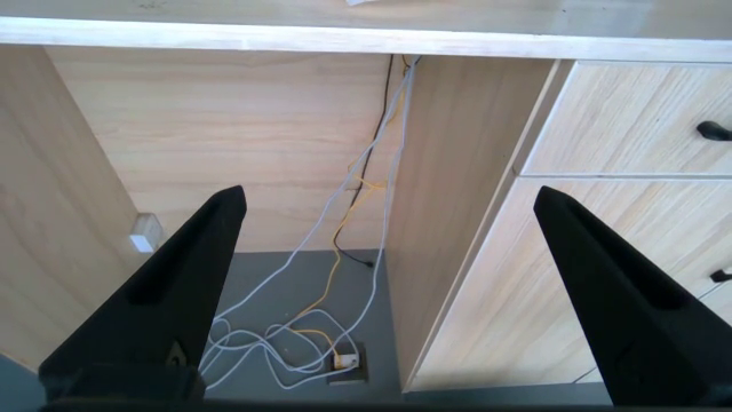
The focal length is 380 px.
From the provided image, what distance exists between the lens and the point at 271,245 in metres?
1.30

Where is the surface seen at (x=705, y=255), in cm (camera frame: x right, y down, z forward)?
(46.3, 5.3, 51.5)

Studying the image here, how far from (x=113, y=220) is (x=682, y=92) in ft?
3.80

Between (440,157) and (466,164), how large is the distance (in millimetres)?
121

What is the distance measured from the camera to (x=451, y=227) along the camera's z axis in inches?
23.91

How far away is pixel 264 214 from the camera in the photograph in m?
1.19

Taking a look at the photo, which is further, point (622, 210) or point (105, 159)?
point (105, 159)

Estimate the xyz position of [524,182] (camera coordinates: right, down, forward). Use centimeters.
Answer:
(16.3, -3.4, 38.7)

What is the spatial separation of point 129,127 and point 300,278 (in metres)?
0.65

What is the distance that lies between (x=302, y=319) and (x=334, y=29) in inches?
40.83

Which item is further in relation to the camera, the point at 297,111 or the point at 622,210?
the point at 297,111

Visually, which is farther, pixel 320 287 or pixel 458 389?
pixel 320 287

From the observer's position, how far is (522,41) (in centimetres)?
26.5

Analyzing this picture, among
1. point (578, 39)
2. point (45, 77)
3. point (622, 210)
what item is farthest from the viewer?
point (45, 77)

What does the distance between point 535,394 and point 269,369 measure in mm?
712

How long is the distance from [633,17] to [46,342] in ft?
3.63

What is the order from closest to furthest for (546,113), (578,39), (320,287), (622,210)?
1. (578,39)
2. (546,113)
3. (622,210)
4. (320,287)

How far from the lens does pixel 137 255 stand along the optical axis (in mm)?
1117

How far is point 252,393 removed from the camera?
106.0 centimetres

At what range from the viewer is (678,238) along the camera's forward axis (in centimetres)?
47.7

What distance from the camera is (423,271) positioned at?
78.5 centimetres

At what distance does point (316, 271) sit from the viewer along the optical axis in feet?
4.18

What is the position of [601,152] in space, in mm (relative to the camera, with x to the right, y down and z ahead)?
(223, -59, 356)
